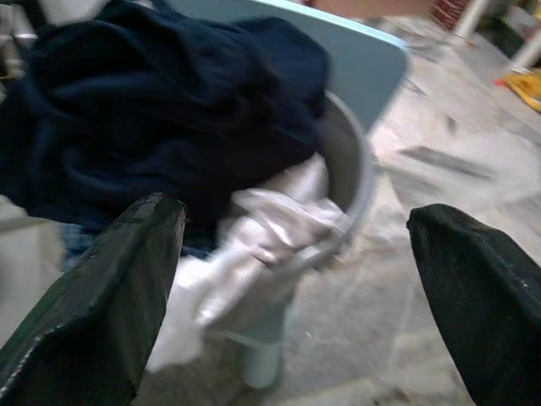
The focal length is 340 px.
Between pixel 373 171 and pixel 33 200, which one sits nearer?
pixel 33 200

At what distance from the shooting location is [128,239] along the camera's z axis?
0.070 m

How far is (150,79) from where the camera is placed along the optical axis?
0.772ft

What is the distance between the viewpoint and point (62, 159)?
0.870 feet

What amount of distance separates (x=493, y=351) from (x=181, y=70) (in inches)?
8.76

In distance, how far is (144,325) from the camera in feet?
0.241

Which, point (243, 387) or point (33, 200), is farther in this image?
point (243, 387)

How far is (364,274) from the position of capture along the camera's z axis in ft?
3.114

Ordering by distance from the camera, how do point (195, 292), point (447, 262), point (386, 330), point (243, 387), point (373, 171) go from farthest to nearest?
point (386, 330) > point (243, 387) > point (373, 171) > point (195, 292) > point (447, 262)

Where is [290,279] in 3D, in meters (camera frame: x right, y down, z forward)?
(0.020, 0.070, 0.308)

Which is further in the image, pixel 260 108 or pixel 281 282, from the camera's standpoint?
pixel 281 282

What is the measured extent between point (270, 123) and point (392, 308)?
0.779m

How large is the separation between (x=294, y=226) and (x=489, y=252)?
0.737 feet

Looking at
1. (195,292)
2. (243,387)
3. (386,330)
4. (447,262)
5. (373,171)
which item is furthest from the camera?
(386,330)

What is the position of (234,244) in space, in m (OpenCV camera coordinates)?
(-0.027, 0.035, 0.277)

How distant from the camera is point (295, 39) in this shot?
14.09 inches

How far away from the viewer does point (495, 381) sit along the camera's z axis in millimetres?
66

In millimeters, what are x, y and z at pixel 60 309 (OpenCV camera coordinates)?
(-34, 18, 57)

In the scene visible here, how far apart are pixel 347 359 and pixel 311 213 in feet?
2.113

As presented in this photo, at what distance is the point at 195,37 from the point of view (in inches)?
8.80

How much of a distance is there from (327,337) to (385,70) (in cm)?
63.1

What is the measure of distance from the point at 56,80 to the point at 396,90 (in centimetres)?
40.3

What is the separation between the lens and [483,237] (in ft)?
0.236
